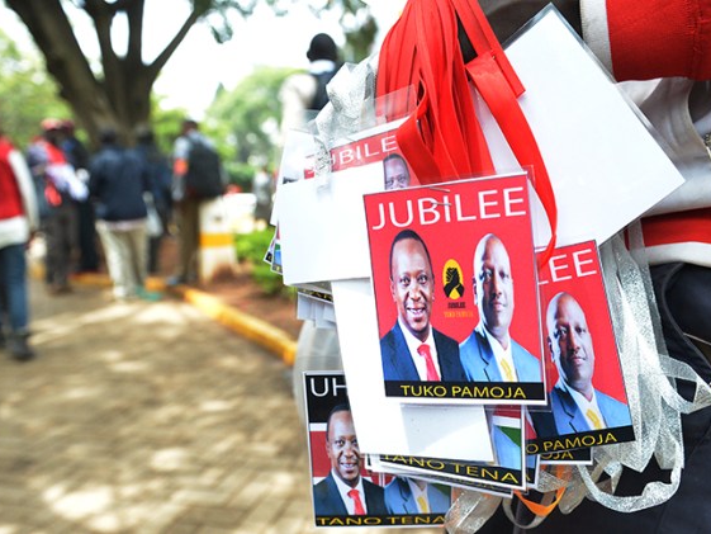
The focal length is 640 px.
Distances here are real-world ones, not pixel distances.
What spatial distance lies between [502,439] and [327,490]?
1.24ft

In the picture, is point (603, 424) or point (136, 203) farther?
point (136, 203)

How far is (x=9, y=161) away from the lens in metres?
5.27

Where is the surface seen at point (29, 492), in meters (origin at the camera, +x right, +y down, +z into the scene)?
(-1.58, 1.10, 3.15)

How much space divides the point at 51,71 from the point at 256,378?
651cm

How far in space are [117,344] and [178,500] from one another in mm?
3178

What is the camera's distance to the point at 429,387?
86 cm

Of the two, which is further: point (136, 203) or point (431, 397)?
point (136, 203)

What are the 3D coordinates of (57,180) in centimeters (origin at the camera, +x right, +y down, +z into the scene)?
(-378, -109, 824)

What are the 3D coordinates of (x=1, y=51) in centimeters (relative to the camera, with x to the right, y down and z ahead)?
(-1514, -923, 2782)

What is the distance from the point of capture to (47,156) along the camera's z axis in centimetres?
822

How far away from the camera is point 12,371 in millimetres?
5211

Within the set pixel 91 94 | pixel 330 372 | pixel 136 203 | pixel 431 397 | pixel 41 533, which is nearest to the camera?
pixel 431 397

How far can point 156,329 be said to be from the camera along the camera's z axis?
21.0 ft

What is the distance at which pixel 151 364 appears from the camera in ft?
17.1

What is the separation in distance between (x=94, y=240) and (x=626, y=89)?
32.3ft

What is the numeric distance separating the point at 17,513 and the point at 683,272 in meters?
3.08

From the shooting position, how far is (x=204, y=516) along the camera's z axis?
286 cm

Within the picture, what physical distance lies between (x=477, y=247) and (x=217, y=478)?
274 centimetres

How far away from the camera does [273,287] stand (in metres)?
6.84

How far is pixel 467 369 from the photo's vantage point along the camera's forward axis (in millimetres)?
836

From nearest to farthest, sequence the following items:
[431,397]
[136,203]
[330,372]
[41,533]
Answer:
1. [431,397]
2. [330,372]
3. [41,533]
4. [136,203]
